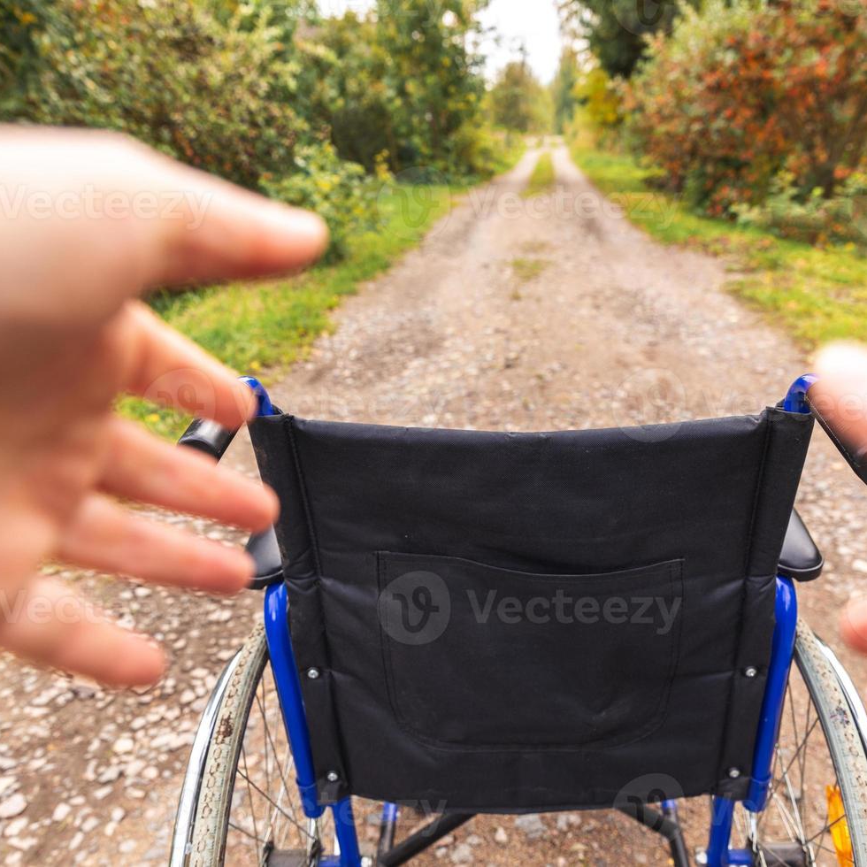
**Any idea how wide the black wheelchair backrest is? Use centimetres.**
42.7 cm

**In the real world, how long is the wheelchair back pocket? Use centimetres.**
26.5 cm

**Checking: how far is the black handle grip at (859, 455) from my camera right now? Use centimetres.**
45.5 cm

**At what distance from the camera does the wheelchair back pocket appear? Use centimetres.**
61.7 cm

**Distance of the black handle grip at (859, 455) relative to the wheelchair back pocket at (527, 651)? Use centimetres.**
32.2 cm

